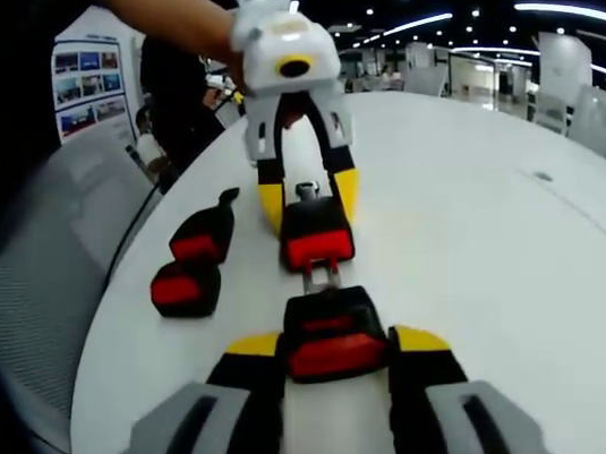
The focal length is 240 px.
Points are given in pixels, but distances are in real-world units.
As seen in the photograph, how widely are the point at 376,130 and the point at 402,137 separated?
8.3 cm

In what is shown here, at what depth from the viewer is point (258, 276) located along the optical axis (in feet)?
0.594

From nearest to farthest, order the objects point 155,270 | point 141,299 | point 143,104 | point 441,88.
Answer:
point 141,299 < point 155,270 < point 441,88 < point 143,104

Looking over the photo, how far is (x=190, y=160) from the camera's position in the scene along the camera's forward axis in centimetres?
96.3

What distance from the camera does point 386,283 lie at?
15.3cm

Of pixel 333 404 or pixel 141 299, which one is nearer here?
pixel 333 404

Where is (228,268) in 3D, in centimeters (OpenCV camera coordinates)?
(-6.4, 3.5, 19.4)

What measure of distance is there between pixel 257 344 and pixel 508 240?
21.3cm

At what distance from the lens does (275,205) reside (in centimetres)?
19.9

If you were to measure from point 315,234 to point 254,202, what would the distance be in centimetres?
14.9

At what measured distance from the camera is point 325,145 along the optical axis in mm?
195

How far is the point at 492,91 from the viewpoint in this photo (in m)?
3.612

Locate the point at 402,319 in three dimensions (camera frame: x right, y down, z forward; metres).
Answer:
(0.059, 0.056, 0.127)

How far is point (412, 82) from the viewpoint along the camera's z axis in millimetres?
1313

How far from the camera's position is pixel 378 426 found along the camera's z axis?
3.13 inches

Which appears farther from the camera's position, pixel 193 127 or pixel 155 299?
pixel 193 127

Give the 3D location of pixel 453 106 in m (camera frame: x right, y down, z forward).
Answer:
(0.623, -0.516, 0.771)

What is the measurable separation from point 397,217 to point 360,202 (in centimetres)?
4.7

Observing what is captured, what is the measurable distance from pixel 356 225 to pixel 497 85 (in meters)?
6.434

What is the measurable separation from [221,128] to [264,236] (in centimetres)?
96.7

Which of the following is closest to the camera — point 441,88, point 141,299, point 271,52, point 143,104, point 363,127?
point 271,52

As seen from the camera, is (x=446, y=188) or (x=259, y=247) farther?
(x=446, y=188)

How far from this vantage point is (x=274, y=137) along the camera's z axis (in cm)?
19.0
